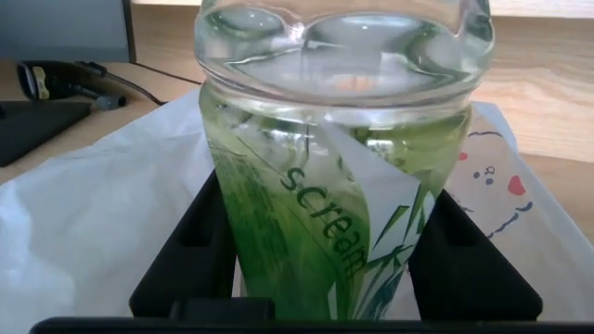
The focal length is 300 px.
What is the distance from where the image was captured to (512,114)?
381 millimetres

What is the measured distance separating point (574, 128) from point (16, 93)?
0.833 metres

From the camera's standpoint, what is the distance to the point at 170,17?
44.5cm

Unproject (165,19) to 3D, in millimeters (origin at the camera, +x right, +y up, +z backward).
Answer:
(-194, 222, -448)

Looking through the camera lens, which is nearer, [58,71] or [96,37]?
[96,37]

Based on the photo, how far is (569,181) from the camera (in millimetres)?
338

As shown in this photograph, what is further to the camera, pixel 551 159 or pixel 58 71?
pixel 58 71

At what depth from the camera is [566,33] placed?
32.4cm

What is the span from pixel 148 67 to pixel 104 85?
0.091 meters

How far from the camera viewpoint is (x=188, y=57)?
18.76 inches

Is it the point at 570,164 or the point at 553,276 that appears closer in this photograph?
the point at 553,276

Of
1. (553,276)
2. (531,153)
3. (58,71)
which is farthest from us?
(58,71)

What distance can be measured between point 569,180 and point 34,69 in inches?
30.33

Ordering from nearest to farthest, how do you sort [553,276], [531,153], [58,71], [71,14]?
[553,276] → [71,14] → [531,153] → [58,71]

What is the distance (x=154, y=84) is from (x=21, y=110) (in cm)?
19.0

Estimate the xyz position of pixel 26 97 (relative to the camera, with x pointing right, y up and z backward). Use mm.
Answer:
(-456, 118, -508)

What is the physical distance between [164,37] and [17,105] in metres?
0.253

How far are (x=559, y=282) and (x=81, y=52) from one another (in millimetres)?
462

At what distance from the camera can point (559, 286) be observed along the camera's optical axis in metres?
0.140

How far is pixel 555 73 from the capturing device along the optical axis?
1.135 feet

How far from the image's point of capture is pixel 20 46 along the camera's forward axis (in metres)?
0.346

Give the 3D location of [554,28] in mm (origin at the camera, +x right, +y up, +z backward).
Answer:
(279, 151, -325)

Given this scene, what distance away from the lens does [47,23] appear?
13.27 inches
